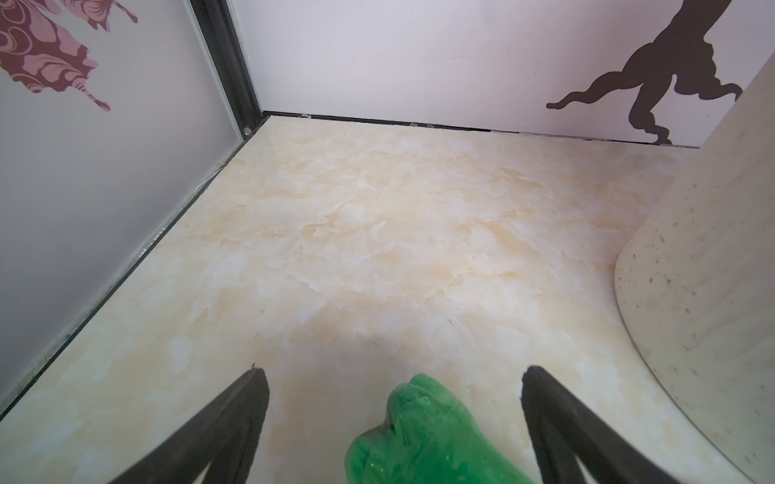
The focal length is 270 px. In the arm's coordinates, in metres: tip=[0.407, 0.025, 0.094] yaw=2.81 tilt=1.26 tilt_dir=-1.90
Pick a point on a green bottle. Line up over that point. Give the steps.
Green bottle: pixel (423, 436)
Going straight down, the gripper lands at: (388, 419)
Error right in the picture ≈ 0.014 m
Error up in the picture ≈ -0.007 m
Picture right, in the arm's axes = (cos(yaw), sin(yaw)) = (cos(2.81), sin(2.81)) = (-0.946, 0.326)
Picture up, in the arm's axes = (-sin(yaw), cos(yaw)) = (-0.326, -0.946)
Move = error right · picture right + error up · picture up = 0.014 · (-0.946, 0.326) + (-0.007) · (-0.326, -0.946) = (-0.011, 0.011) m
Target = tip + move = (0.407, 0.025) + (-0.011, 0.011) = (0.396, 0.036) m
Distance to move = √((-0.011)² + 0.011²) = 0.016 m
Lined up already (within 0.02 m)? 0.016 < 0.02, so yes
